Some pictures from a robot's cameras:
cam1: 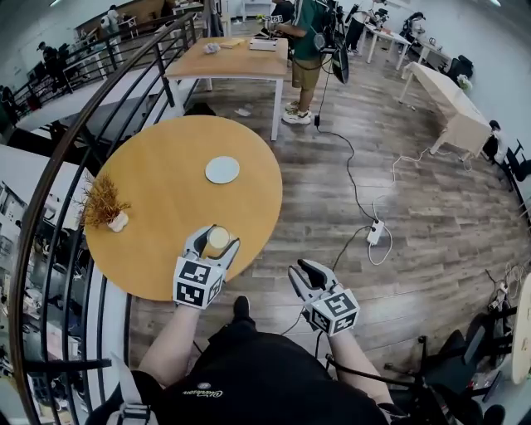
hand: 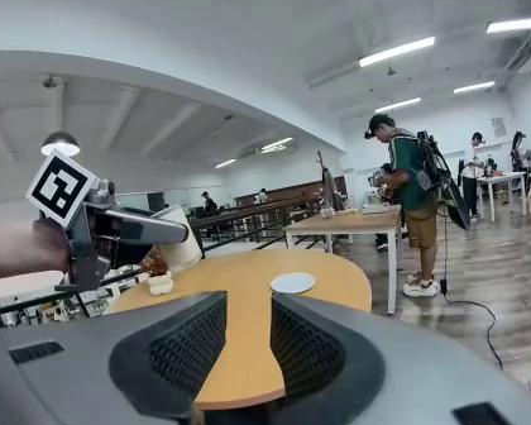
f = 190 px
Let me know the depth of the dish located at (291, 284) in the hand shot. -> About 0.65 m.
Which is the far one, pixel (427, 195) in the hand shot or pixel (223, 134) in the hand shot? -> Farther: pixel (223, 134) in the hand shot
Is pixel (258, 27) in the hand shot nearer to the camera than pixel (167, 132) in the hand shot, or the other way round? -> The closer one is pixel (258, 27) in the hand shot.
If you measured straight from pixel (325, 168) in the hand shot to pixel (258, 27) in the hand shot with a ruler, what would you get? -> Somewhere around 2.48 m.
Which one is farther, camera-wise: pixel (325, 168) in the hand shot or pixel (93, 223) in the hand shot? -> Pixel (325, 168) in the hand shot is farther.
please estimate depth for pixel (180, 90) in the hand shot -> About 1.43 m.
